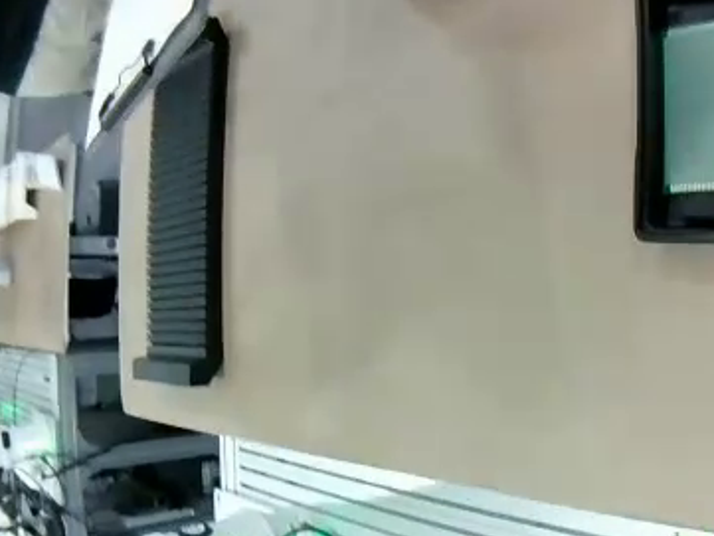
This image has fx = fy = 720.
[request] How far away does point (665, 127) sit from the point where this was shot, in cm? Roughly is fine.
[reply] About 46 cm.
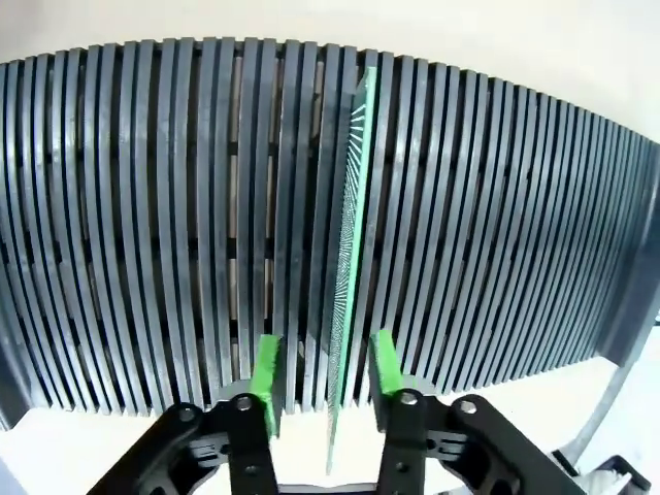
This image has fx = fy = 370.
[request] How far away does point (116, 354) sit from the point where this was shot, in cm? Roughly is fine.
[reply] About 15 cm.
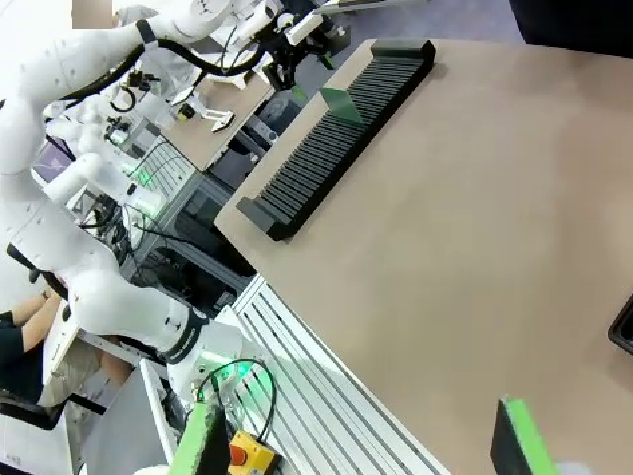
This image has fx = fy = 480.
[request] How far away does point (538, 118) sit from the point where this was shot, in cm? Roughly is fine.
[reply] About 62 cm.
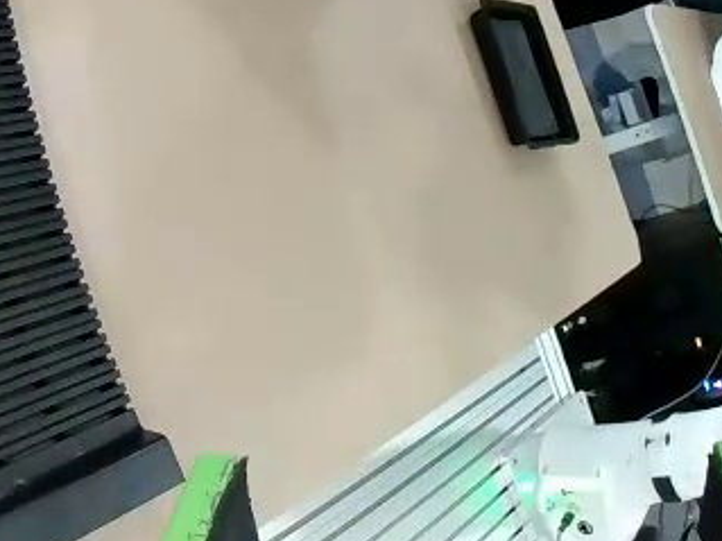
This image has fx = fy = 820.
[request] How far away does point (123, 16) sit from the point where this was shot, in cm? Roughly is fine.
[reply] About 57 cm.
